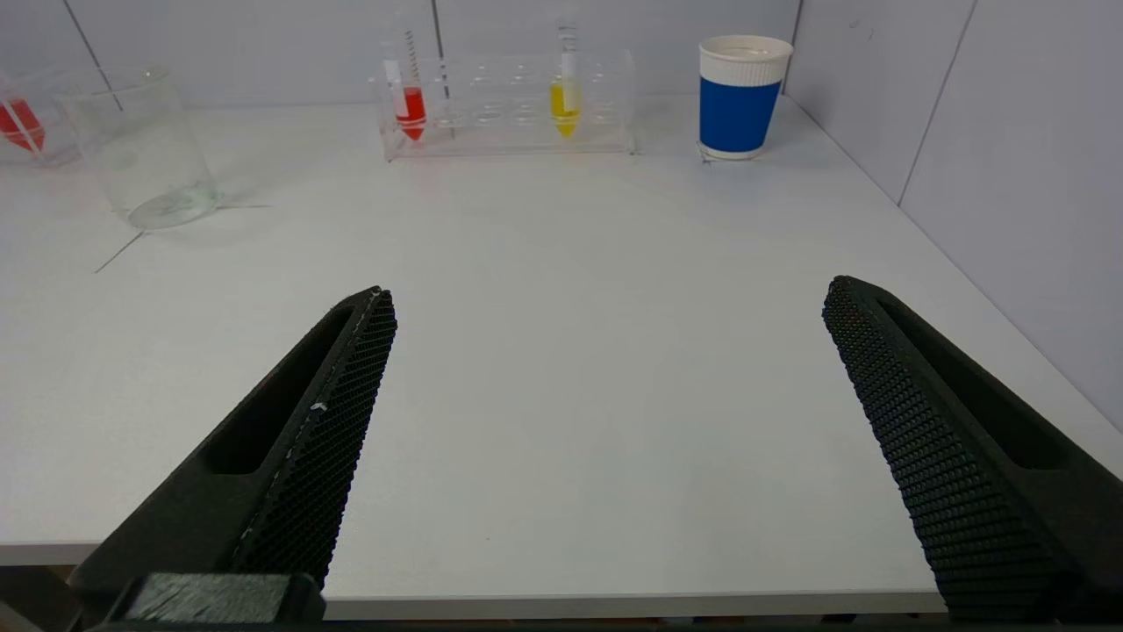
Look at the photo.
grip width for the blue paper cup seen at (742,58) (cm) = 6.3
the blue paper cup seen at (742,58) maximum length (cm) = 11.0
